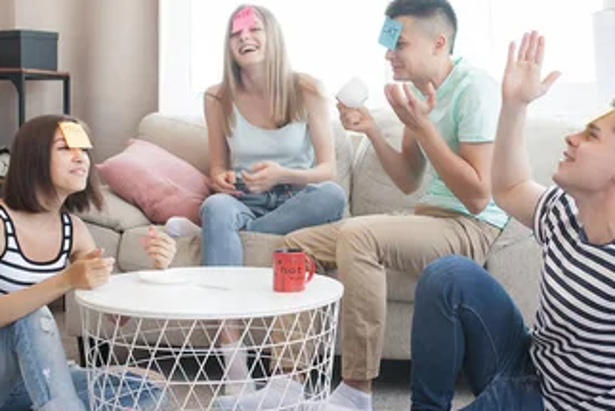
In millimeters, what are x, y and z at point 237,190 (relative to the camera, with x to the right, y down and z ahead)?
(-208, -46, 3160)

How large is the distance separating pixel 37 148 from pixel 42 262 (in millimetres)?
253

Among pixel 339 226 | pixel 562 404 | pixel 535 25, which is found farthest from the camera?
pixel 535 25

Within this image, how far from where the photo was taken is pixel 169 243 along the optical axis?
2369 mm

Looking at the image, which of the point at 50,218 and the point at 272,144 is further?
the point at 272,144

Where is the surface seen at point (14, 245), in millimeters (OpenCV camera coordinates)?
(-627, 85, 2296)

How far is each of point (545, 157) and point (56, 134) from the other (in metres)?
1.53

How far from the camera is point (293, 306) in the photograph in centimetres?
202

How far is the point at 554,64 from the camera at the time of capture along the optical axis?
145 inches

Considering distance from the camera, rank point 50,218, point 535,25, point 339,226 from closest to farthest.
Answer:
point 50,218, point 339,226, point 535,25

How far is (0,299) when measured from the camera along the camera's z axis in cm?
213

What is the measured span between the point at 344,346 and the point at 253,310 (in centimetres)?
61

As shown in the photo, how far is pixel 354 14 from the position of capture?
3.93 meters

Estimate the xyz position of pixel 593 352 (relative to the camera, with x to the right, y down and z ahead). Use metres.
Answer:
(0.52, 0.27, 1.91)

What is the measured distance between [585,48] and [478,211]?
1316 millimetres

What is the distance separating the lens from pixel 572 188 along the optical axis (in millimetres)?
1889

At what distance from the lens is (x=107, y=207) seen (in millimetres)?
3184

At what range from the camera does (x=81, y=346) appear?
121 inches

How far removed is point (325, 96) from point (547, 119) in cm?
70

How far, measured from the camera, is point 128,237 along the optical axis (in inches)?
122

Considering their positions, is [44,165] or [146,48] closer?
[44,165]

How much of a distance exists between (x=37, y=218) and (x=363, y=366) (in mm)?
826

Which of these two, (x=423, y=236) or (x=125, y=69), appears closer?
(x=423, y=236)
